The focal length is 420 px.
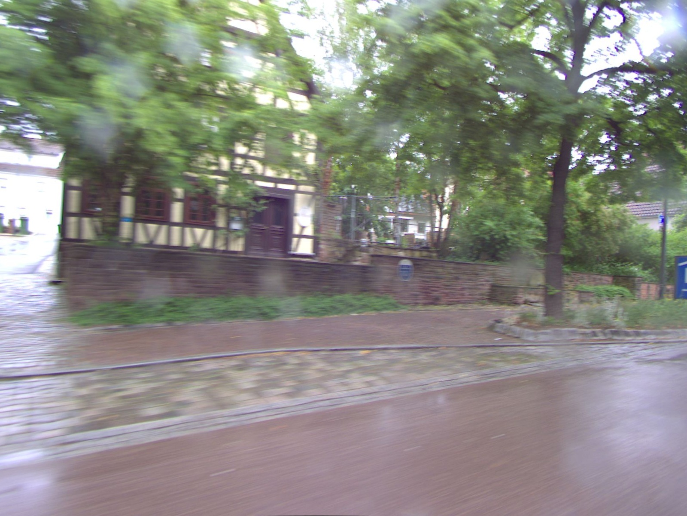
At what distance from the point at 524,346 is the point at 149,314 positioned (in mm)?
7432

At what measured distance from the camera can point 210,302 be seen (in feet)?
30.5

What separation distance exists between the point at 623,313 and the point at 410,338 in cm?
591

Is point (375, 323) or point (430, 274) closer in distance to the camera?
point (375, 323)

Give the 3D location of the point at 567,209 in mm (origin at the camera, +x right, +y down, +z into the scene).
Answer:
(9024, -1875, 17631)

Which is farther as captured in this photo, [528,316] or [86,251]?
[528,316]

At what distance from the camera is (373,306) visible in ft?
37.0

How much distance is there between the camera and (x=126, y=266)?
8932 millimetres

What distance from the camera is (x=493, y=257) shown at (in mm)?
17443

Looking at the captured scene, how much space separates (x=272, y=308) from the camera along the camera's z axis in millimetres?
9783

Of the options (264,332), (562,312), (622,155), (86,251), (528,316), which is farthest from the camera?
(622,155)

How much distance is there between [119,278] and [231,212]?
233 inches

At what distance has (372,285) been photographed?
40.8 ft

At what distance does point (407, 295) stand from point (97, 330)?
8.69m

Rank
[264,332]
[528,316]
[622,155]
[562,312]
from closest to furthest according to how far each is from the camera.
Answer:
[264,332], [528,316], [562,312], [622,155]

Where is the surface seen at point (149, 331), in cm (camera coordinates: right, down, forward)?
(-342, 125, 725)

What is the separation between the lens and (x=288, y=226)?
51.0ft

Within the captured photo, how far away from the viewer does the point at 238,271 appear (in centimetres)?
1022

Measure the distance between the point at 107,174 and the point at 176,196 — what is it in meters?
3.94

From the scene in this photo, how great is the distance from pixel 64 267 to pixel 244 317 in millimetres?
4781

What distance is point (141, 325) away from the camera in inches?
303

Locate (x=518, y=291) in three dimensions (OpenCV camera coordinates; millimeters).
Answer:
(5864, 1088, 14620)
